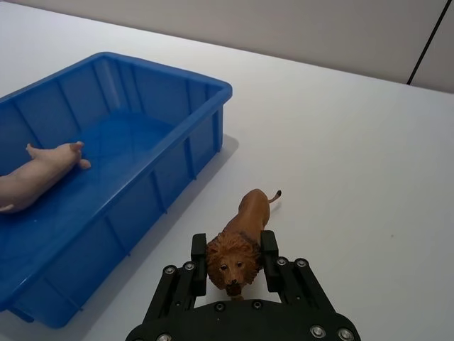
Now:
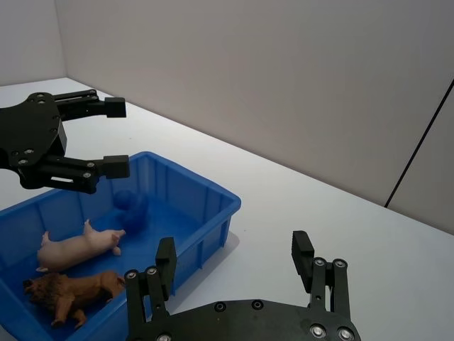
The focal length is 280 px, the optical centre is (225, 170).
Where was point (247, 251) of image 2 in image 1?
[249, 153]
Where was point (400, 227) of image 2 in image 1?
[429, 103]
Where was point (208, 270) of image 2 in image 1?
[204, 180]
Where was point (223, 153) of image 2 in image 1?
[205, 54]
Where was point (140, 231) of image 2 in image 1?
[115, 151]
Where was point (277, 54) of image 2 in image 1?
out of view
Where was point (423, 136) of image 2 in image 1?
out of view
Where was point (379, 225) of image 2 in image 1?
[403, 104]
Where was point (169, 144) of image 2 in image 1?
[140, 55]
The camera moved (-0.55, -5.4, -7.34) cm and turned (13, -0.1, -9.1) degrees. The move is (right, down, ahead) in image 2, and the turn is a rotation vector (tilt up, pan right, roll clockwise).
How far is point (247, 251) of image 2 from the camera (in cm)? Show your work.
Match in image 1: (249, 153)
Lens distortion: small
Corrected for the turn = (249, 153) rotated by (-13, 0.1, 9.1) degrees = (247, 221)
Parallax in y = 221 - 251 = -30 px
Pixels from centre = 221 - 170 = 51 px
Depth = (focal length · move down - pixels from centre · move ahead) / parallax = (280 · (-5.4) - 51 · (-7.34)) / (-30) = (-1512 - (-374.34)) / (-30) = -1137.66 / (-30) = 37.9 cm
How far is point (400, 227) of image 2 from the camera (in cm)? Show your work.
Match in image 1: (429, 103)
Lens distortion: small
Corrected for the turn = (429, 103) rotated by (-13, 0.1, 9.1) degrees = (430, 200)
Parallax in x = 430 - 400 = 30 px
Pixels from centre = 430 - 225 = 205 px
Depth = (focal length · move right - pixels from centre · move ahead) / parallax = (280 · (-0.55) - 205 · (-7.34)) / 30 = (-154 - (-1504.7)) / 30 = 1350.7 / 30 = 45.0 cm
